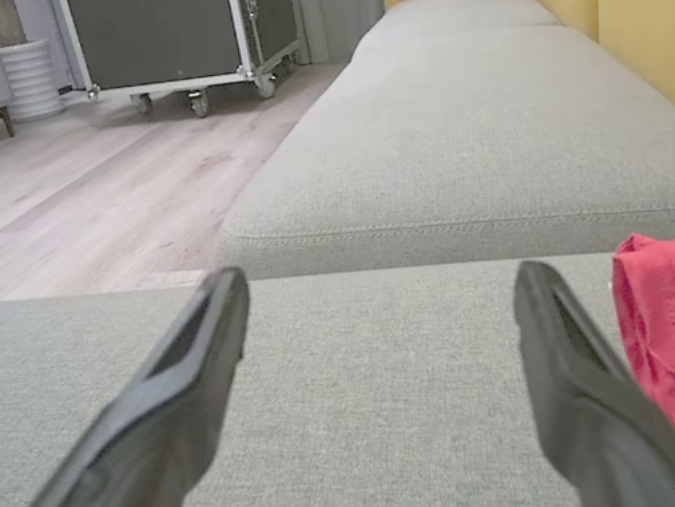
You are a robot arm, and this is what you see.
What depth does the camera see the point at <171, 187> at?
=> Approx. 6.4 feet
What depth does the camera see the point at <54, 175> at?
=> Approx. 7.4 feet
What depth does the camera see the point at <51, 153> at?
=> Approx. 8.5 feet
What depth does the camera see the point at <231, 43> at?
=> Approx. 8.6 feet
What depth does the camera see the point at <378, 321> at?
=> Approx. 1.2 feet
